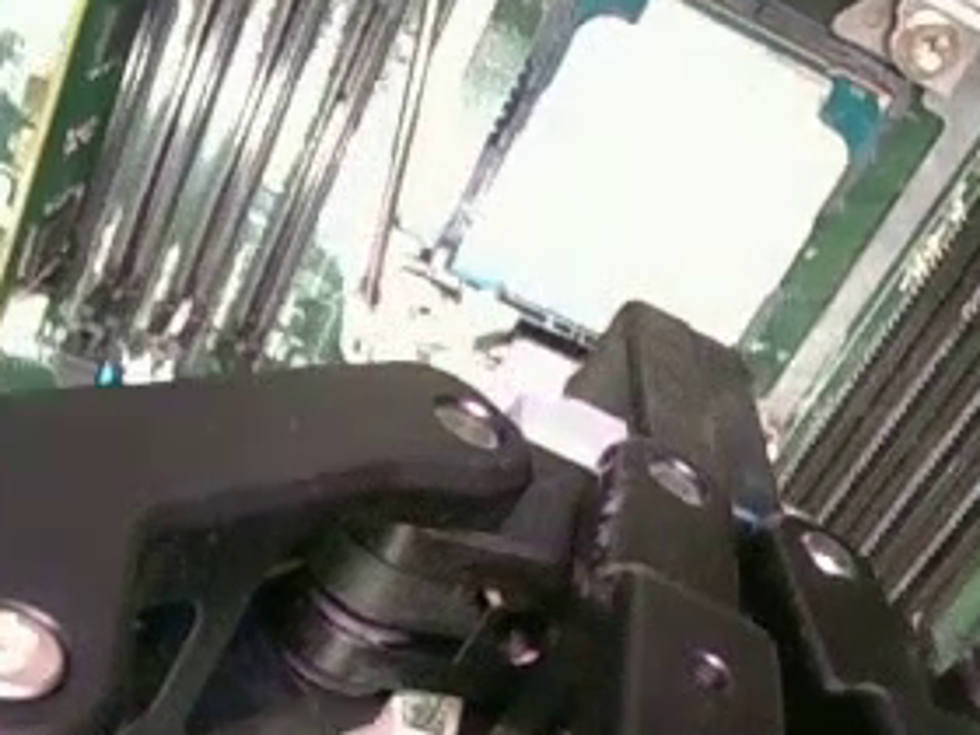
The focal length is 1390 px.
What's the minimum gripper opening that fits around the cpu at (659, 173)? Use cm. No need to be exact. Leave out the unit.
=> 4
